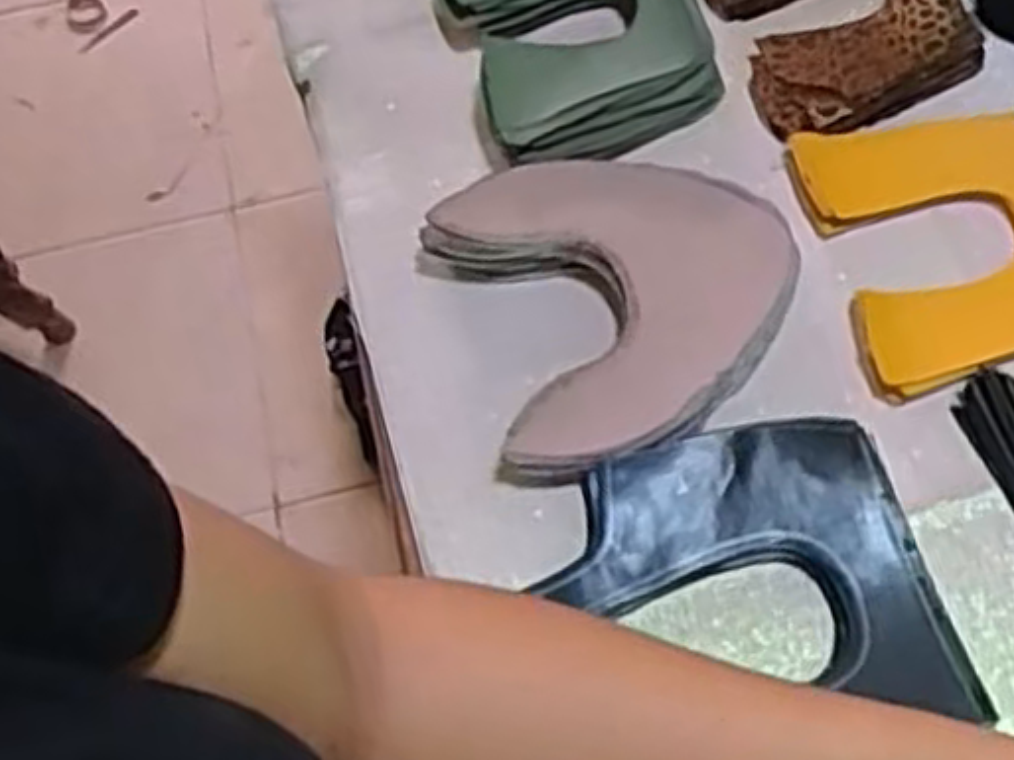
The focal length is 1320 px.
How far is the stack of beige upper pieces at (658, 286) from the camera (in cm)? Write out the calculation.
Edges: (421, 255), (800, 257)
Physical span ≈ 19.3 cm
Apparent span = √((800 - 421)² + (257 - 255)²) = 379 px
Depth = focal length · physical span / apparent span = 1320 · 19.3 / 379 = 67.2 cm
